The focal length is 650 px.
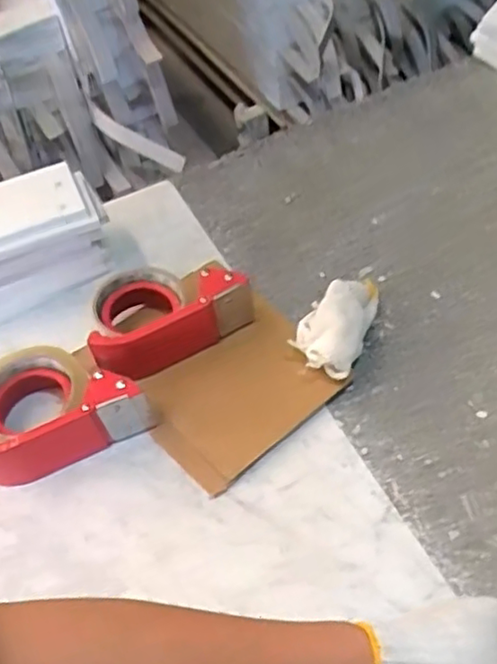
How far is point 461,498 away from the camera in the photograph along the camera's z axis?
1.689ft

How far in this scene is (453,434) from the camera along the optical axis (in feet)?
1.81

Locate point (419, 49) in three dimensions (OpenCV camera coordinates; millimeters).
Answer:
(525, -865, 2054)

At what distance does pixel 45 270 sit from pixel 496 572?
471mm

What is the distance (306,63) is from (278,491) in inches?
61.19

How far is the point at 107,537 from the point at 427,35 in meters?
2.00

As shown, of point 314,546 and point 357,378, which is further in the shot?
point 357,378

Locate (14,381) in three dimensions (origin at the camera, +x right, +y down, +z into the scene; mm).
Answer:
(-202, 43, 563)

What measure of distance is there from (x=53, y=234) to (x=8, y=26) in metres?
1.17

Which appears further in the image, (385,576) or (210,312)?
(210,312)

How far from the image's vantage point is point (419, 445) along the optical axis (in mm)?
545

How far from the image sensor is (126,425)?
0.56 metres

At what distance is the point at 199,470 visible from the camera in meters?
0.53

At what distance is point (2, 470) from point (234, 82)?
193.9 centimetres

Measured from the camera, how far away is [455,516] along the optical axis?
50.5 centimetres

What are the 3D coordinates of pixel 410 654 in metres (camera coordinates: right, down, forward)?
(0.088, 0.174, 0.346)

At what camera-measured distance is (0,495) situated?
0.53 m

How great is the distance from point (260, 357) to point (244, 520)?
147mm

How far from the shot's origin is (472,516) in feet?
1.66

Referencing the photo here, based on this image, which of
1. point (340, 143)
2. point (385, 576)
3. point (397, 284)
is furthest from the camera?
point (340, 143)

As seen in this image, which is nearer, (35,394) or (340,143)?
(35,394)

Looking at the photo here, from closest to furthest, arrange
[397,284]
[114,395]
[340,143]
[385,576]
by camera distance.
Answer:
[385,576]
[114,395]
[397,284]
[340,143]

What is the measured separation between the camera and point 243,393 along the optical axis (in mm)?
567
